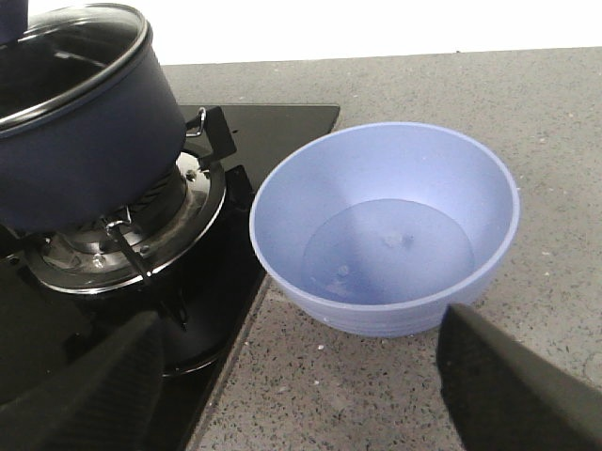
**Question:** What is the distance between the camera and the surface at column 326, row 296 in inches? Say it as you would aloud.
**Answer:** eleven inches

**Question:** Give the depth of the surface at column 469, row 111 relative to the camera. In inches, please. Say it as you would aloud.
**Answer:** sixteen inches

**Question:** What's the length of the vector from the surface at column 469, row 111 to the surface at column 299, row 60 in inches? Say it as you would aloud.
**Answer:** nine inches

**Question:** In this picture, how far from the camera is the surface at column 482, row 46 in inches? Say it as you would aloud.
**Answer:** nineteen inches

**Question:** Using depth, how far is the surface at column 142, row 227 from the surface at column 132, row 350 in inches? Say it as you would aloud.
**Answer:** eleven inches

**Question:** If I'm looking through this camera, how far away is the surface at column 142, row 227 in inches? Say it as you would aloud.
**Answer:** fourteen inches

